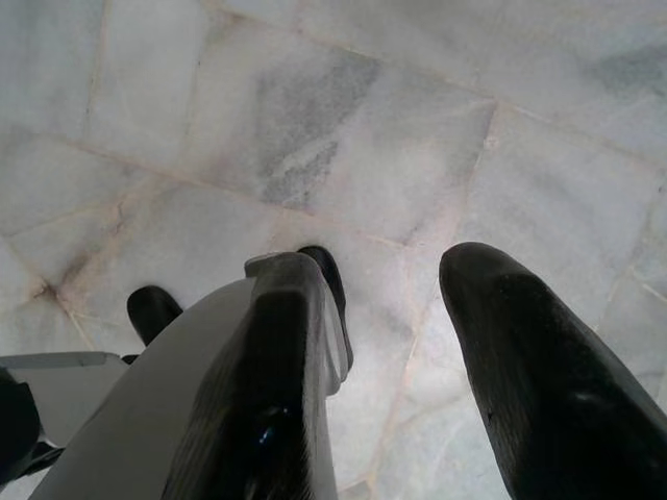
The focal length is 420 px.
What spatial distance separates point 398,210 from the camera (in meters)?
0.629

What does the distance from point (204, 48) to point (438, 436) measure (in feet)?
2.245

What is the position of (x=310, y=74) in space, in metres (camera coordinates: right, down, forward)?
(-0.035, -0.251, 0.622)

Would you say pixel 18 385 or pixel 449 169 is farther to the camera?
pixel 449 169

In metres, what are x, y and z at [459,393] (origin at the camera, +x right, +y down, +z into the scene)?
(0.192, 0.228, 0.642)

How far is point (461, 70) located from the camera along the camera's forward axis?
2.036 ft

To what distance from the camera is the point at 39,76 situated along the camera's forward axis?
624 mm

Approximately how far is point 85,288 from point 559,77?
2.548 feet

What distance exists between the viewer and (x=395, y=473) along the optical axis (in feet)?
2.131

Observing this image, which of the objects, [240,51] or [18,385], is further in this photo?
[240,51]

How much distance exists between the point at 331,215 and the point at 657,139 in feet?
1.643

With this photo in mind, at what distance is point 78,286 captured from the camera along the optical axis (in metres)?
0.636

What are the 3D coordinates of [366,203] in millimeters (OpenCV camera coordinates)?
(49, -60, 629)

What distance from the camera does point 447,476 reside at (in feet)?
2.134

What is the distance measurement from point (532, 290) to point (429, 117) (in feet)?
1.958

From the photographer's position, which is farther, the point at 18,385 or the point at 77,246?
the point at 77,246

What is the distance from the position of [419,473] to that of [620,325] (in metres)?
0.384

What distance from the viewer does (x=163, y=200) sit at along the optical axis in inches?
24.90

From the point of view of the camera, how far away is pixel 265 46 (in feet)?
2.037

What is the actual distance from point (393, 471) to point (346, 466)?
7.3 cm

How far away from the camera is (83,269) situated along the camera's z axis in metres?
0.635
